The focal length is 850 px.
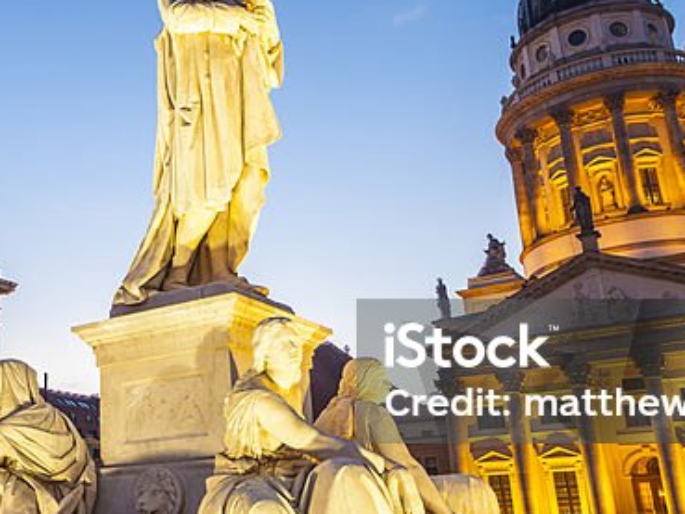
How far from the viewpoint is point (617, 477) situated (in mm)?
46171

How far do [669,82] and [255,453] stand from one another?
56.7m

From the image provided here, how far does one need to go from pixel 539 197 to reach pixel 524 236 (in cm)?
282

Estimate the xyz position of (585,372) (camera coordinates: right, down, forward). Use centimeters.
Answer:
(1167, 559, 4688)

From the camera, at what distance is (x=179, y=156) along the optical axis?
556 cm

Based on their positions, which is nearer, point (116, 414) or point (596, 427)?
point (116, 414)

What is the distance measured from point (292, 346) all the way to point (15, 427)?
1665mm

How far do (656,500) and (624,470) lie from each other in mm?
2278

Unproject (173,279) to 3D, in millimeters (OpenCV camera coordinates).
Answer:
(-1146, 147, 5569)

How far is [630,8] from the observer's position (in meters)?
60.5

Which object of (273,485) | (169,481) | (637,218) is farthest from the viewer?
(637,218)

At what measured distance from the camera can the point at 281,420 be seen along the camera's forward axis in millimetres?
4023

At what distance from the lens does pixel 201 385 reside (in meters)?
4.93

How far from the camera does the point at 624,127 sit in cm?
5657

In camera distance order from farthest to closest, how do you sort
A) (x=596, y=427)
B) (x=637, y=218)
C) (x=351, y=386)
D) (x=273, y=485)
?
(x=637, y=218)
(x=596, y=427)
(x=351, y=386)
(x=273, y=485)

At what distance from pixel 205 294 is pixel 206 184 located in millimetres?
882

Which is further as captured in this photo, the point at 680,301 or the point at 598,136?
the point at 598,136

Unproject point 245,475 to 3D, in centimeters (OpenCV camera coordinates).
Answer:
(-47, 100, 398)

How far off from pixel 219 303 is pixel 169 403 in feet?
2.23

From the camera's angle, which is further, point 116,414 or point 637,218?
point 637,218

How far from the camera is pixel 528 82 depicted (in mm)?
61685

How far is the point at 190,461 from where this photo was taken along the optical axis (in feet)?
15.7

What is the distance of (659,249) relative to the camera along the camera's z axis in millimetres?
54789
